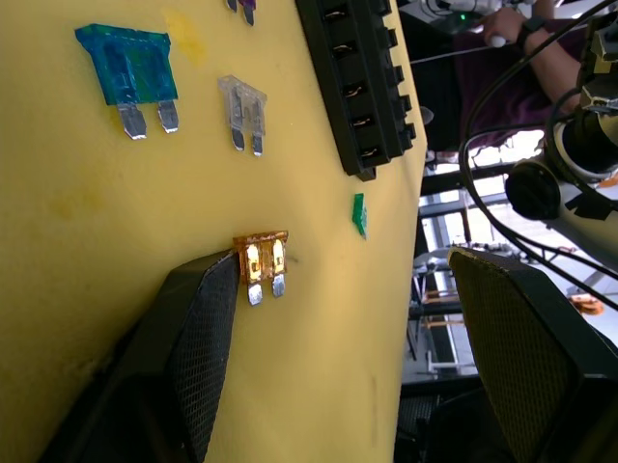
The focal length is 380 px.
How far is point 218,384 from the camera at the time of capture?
7.8 cm

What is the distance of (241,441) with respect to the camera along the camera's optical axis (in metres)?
0.09

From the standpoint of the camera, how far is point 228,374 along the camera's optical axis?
0.285 feet

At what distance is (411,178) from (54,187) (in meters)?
0.34

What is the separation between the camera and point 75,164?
0.220ft

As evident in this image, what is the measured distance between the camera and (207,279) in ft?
0.25

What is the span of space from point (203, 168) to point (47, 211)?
1.58 inches

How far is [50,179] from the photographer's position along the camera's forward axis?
6.3cm

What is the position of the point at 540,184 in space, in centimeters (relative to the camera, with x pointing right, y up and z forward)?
(22.6, 4.1, 36.8)

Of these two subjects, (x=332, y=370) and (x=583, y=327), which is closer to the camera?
(x=583, y=327)

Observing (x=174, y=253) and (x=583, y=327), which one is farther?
(x=174, y=253)

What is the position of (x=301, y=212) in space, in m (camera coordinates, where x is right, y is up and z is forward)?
(-0.003, 0.005, 0.141)

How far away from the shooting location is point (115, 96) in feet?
0.24

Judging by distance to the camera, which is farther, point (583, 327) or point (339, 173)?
point (339, 173)

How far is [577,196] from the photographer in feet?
1.19

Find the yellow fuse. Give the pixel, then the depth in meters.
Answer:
(264, 261), 0.106 meters

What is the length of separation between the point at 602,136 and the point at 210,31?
1.159 feet

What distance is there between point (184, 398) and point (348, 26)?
0.557 ft
